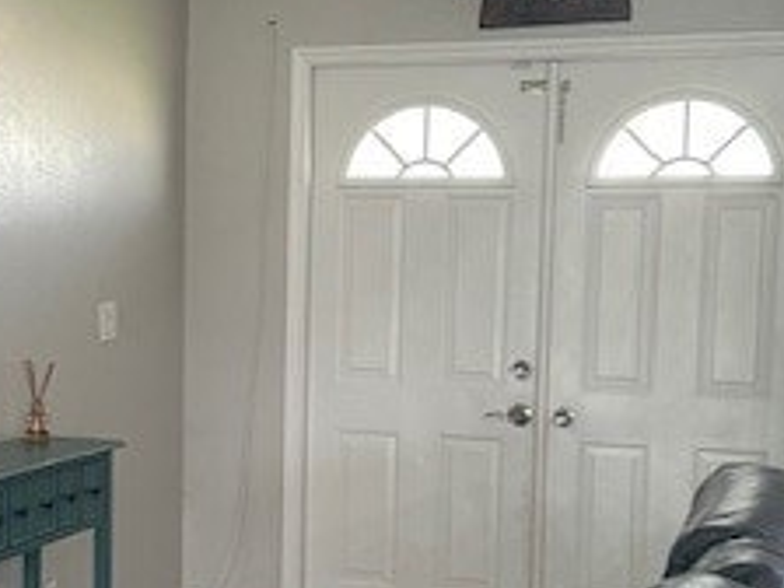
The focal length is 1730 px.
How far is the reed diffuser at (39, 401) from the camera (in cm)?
473.4
